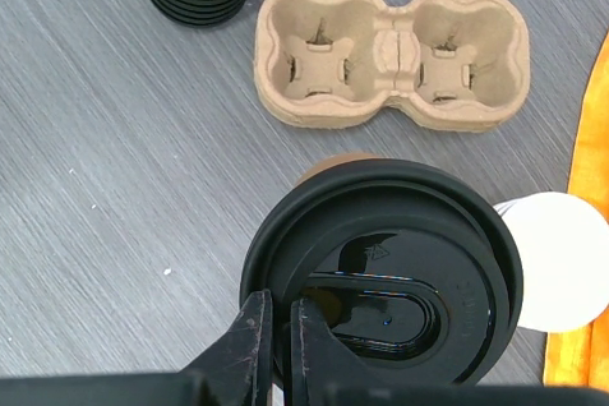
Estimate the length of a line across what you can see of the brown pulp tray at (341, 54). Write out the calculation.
True size ≈ 21.3 cm
Opposite edges: (256, 52), (529, 59)
Apparent size = √((529 − 256)² + (59 − 52)²) = 273 px
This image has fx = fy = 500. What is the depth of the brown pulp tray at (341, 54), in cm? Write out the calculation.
Distance = focal length × true size ÷ apparent size = 500 × 21.3 ÷ 273 = 39.0 cm
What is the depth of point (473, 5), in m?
0.388
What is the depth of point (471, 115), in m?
0.378
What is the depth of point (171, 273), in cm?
41.4
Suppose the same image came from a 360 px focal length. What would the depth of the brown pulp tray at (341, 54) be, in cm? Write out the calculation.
Distance = focal length × true size ÷ apparent size = 360 × 21.3 ÷ 273 = 28.1 cm
